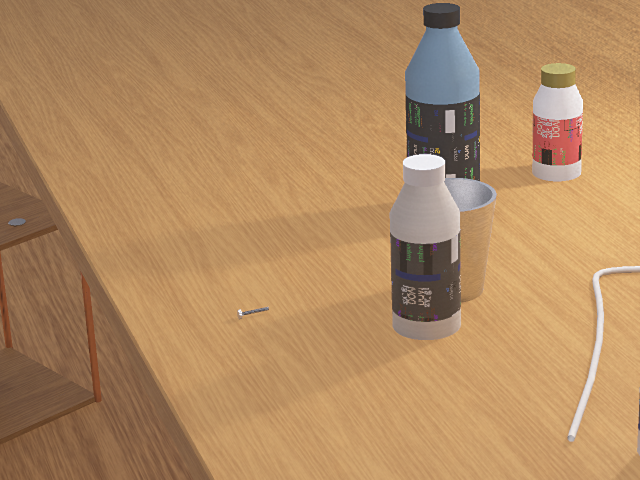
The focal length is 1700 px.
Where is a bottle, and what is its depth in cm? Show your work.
Location: (444, 95)
Edge pixels: (405, 91), (479, 91)
Size in pixels = 479 − 405 = 74 px
True size ≈ 6.1 cm
Depth = focal length × true size / size in pixels = 1700 × 6.1 / 74 = 140.1 cm
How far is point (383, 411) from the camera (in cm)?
114.6
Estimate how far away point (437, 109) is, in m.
1.388
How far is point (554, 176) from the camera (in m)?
1.504
